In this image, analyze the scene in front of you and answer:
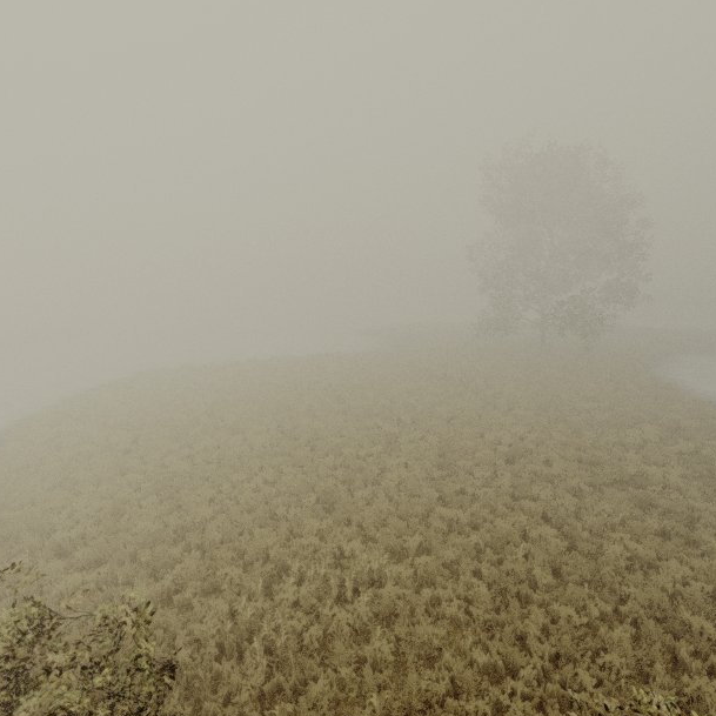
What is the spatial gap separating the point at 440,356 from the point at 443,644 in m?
26.1

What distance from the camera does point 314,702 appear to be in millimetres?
6544

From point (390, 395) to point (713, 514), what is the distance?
1524 centimetres

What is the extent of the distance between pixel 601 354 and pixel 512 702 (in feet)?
104

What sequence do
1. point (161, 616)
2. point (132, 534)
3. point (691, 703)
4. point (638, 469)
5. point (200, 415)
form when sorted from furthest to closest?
point (200, 415) > point (638, 469) > point (132, 534) > point (161, 616) > point (691, 703)

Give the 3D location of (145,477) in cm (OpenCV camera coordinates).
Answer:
(-829, 468, 1484)

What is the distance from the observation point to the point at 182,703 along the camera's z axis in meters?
6.94

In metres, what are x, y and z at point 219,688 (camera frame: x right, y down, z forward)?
(-2.56, 6.12, 7.08)

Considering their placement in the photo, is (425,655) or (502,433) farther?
(502,433)

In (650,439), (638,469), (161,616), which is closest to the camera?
(161,616)

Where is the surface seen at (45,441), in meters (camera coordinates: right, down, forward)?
(-14.83, 3.97, 18.09)

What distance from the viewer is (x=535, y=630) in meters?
7.98

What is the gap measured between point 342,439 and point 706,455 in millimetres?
14275

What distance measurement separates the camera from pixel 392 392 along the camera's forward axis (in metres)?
23.8

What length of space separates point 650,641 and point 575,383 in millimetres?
19729

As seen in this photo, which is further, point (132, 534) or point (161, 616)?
point (132, 534)

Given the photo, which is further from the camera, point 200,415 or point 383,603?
point 200,415

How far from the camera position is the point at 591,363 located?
29.5m

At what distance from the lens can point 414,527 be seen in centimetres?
1153

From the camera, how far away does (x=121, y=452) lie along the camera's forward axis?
17533mm

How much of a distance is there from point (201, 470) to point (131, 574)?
535cm
